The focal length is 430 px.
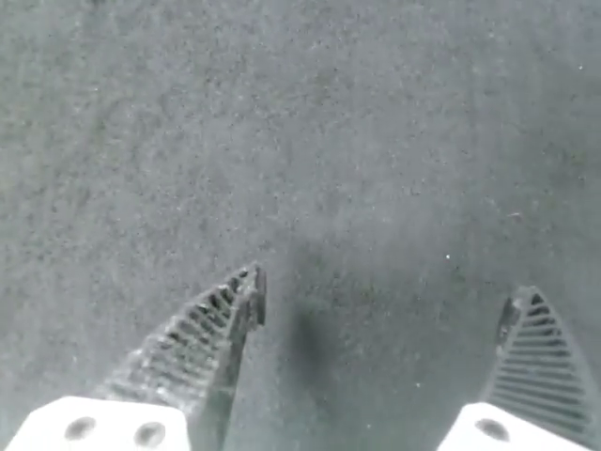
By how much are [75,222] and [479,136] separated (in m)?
0.147

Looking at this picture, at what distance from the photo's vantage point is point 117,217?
149 millimetres

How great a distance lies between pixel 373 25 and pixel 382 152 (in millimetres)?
50

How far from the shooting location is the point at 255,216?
150 millimetres

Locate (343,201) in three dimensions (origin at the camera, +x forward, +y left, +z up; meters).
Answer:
(0.151, -0.017, 0.007)

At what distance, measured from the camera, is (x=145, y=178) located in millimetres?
151

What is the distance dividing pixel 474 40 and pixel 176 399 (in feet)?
0.515

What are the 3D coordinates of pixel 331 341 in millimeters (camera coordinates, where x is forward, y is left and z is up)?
(144, -12, -41)

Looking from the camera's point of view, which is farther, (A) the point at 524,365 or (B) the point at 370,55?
(B) the point at 370,55

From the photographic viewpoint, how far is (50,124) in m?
0.154

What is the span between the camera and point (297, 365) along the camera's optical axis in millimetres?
143

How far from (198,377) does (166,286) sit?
0.063m

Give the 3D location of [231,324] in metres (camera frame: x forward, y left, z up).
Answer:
(0.105, 0.016, -0.026)

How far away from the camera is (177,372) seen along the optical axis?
8.9 centimetres

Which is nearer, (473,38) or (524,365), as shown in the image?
(524,365)

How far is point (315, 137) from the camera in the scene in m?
0.154

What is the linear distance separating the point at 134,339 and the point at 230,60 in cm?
10.5

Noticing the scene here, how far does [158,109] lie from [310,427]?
12.2cm

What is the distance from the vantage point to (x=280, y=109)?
15.6cm

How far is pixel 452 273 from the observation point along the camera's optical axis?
0.148 m

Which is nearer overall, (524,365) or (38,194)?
(524,365)
